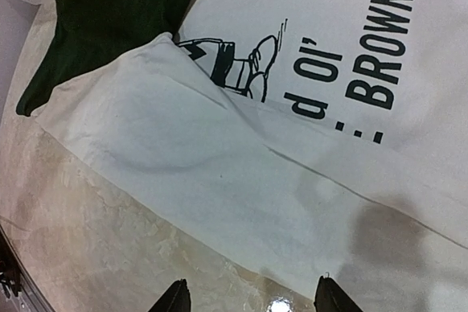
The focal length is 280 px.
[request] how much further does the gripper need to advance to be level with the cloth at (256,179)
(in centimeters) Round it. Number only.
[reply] 9
